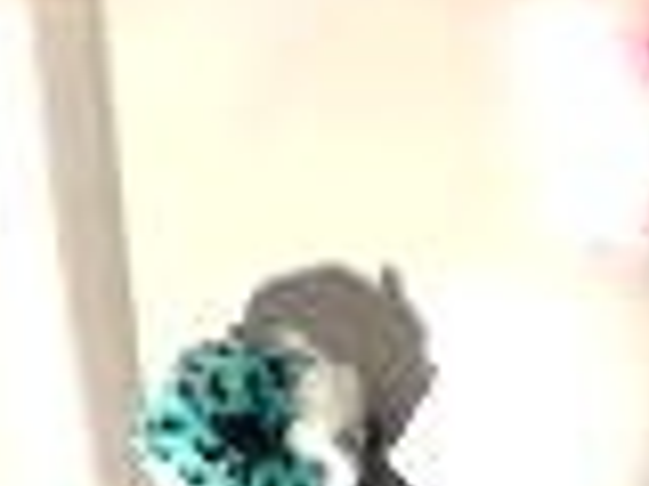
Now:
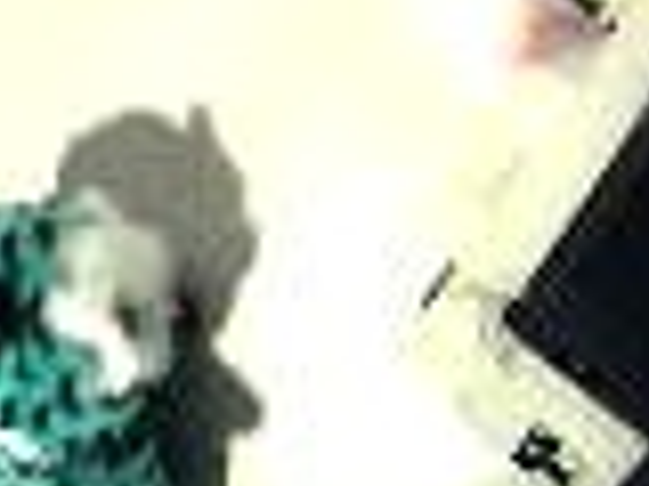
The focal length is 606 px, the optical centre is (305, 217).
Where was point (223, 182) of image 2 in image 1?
[408, 329]
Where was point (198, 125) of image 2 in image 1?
[389, 281]
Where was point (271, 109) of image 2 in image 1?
[461, 274]
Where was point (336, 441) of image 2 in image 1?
out of view
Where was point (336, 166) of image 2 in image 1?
[508, 322]
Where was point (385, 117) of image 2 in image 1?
[550, 288]
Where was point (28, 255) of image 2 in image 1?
[269, 392]
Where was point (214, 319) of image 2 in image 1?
[390, 438]
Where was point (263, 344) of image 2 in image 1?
[434, 457]
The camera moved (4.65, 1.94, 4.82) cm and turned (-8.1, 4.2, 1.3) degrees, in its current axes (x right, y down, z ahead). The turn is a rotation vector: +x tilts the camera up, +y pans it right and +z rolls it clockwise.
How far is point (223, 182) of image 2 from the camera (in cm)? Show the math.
In image 1: (408, 329)
Lens distortion: small
With the camera's turn undone = (408, 329) rotated by (8.1, -4.2, -1.3) degrees = (363, 240)
Shift in x = 363 - 223 = 140 px
Pixels from centre = 363 - 305 = 58 px
Depth = (focal length × move right - pixels from centre × move ahead) / shift = (606 × 4.65 - 58 × 4.82) / 140 = (2817.9 - 279.56) / 140 = 2538.34 / 140 = 18.1 cm
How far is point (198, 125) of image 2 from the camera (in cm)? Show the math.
In image 1: (389, 281)
Lens distortion: small
With the camera's turn undone = (389, 281) rotated by (8.1, -4.2, -1.3) degrees = (344, 194)
Shift in x = 344 - 198 = 146 px
Pixels from centre = 344 - 305 = 39 px
Depth = (focal length × move right - pixels from centre × move ahead) / shift = (606 × 4.65 - 39 × 4.82) / 146 = (2817.9 - 187.98) / 146 = 2629.92 / 146 = 18.0 cm
